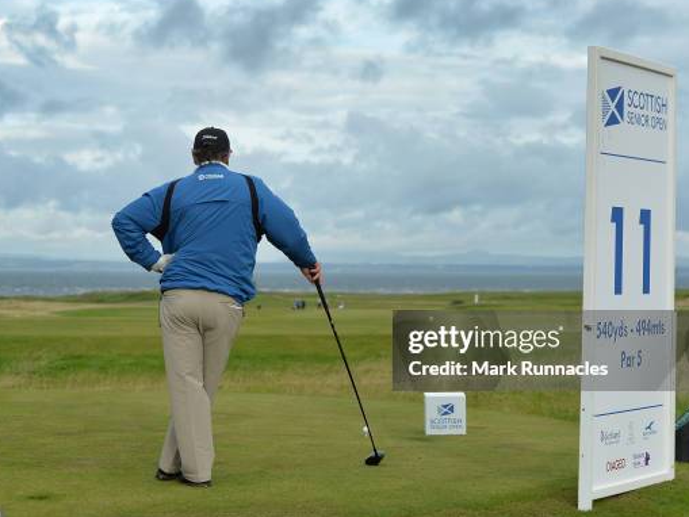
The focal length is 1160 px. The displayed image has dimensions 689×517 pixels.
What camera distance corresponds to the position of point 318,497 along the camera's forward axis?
7041 mm

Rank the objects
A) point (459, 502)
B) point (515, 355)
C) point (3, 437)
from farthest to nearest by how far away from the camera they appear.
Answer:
1. point (515, 355)
2. point (3, 437)
3. point (459, 502)

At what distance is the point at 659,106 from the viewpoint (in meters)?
8.00

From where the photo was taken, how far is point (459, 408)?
401 inches

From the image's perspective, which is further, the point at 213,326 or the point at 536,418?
the point at 536,418

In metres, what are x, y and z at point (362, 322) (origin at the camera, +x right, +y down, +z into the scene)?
(0.62, 2.28, 41.12)

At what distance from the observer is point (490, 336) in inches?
1335

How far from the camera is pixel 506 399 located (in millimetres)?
16102

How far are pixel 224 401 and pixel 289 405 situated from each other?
0.79 metres

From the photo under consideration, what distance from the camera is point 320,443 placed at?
31.4 feet

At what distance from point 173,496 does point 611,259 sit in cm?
308

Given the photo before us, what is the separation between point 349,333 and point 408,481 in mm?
26137

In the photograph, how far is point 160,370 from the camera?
25.1m

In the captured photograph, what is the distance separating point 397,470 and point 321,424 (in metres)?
3.12

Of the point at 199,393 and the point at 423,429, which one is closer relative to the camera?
the point at 199,393

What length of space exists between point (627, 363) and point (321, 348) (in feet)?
70.1

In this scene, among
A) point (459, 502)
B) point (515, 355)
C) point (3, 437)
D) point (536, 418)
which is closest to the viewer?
point (459, 502)

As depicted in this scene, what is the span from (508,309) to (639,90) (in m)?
47.1

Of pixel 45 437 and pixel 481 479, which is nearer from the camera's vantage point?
pixel 481 479

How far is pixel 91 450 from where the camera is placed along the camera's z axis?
8.90 meters

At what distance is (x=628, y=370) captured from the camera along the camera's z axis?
771 centimetres

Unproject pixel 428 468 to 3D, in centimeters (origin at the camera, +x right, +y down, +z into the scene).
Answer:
(59, 149, 824)

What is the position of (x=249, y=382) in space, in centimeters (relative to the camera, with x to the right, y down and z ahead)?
(-180, 236, 2204)
